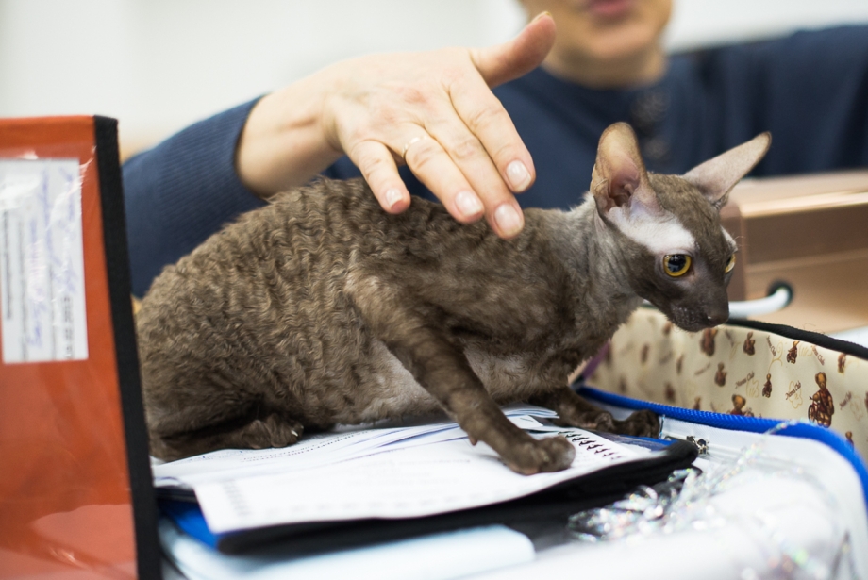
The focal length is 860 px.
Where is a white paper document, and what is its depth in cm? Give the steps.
Pixel: (373, 475)
Endpoints: (158, 479), (644, 453)
Apparent span = sqrt((644 - 158)^2 + (479 - 453)^2) = 487 px
Real span ≈ 24.1 cm
Distance = focal length * real span / apparent span = 860 * 24.1 / 487 = 42.6 cm
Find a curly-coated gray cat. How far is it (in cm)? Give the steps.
Pixel: (425, 307)
Endpoints: (141, 369), (731, 246)
Apparent span = sqrt((731 - 141)^2 + (369 - 246)^2) = 603 px
Real span ≈ 37.1 cm
Distance = focal length * real span / apparent span = 860 * 37.1 / 603 = 52.9 cm
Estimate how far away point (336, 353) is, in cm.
52.0
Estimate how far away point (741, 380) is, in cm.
53.1
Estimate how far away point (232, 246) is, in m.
0.552
